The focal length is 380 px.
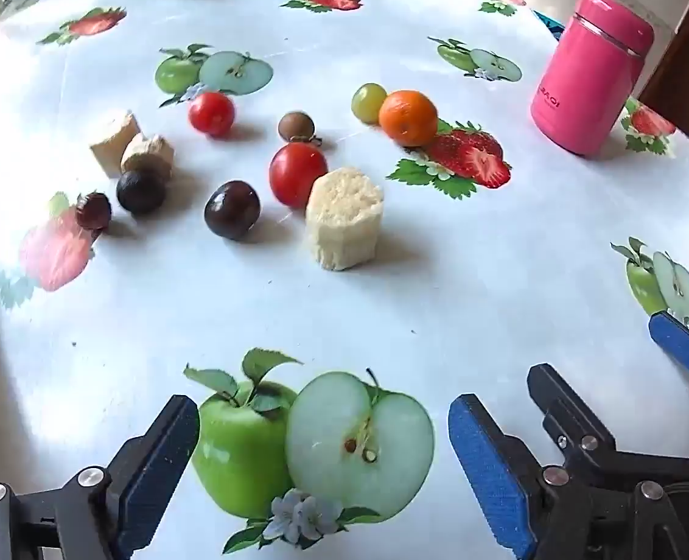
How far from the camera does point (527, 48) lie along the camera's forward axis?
1.115 ft

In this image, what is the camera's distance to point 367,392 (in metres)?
0.142

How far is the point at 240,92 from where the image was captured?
10.25 inches

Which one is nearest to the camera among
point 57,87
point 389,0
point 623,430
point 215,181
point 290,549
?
point 290,549

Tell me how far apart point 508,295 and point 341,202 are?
89 mm

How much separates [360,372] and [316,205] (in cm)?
7.2

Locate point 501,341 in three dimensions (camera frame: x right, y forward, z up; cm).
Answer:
(7.0, 15.4, -2.6)

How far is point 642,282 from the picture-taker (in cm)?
17.6

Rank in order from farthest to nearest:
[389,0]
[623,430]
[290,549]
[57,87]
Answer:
[389,0] → [57,87] → [623,430] → [290,549]

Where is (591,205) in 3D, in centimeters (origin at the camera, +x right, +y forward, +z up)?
(16.5, 20.7, 5.1)

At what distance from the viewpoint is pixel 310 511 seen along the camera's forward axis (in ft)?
0.374

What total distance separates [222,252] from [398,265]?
8.7 cm

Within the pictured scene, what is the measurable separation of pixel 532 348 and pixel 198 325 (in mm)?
151

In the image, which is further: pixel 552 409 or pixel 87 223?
pixel 87 223

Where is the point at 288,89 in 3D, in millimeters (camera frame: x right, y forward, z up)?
(-42, 265, 150)

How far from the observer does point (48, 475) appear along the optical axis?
0.112 meters

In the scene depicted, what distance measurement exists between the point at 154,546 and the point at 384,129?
0.249 m

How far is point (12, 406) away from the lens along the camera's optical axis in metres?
0.127

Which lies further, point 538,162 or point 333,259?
point 538,162

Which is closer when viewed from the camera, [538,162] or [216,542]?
[216,542]

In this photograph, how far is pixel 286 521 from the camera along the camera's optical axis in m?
0.111

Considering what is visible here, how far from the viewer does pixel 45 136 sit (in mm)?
226

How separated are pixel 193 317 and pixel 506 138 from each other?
0.233 m
